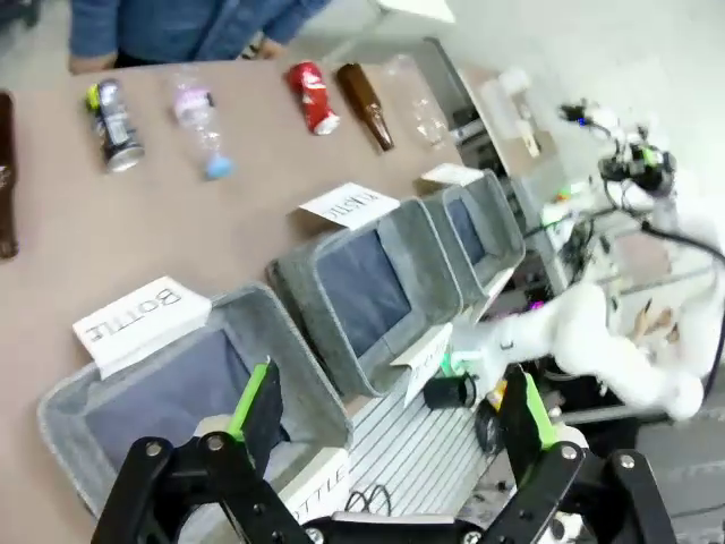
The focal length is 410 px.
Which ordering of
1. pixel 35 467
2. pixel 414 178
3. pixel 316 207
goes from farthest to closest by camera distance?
pixel 414 178
pixel 316 207
pixel 35 467

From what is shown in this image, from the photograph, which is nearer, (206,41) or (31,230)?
(31,230)

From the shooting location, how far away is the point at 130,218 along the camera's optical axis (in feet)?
1.421

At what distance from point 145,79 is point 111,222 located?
0.661ft

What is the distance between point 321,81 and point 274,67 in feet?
0.270

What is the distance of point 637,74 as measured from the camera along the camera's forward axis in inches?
80.81

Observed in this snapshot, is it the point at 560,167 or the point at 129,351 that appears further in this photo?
the point at 560,167

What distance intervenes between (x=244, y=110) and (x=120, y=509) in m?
0.583

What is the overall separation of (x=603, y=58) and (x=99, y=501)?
3.147 metres

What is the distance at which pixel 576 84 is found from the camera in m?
2.336

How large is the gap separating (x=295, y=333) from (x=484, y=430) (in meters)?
0.859

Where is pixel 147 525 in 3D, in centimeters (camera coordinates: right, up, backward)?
(-5.0, -5.2, -7.2)

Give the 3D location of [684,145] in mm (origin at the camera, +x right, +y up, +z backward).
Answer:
(2141, 1002, -2080)

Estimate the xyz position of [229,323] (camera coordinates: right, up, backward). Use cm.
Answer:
(-17.6, -3.8, -48.7)

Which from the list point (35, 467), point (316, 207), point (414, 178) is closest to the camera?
point (35, 467)

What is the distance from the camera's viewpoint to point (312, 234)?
605 mm

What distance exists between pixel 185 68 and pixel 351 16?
159.0 centimetres

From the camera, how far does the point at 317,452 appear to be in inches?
18.73

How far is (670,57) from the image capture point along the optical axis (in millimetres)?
1859

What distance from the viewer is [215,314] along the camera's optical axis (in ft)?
1.561

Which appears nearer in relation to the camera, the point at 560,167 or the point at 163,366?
the point at 163,366

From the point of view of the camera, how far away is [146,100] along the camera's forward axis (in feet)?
1.448

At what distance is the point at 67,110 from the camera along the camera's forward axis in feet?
1.235
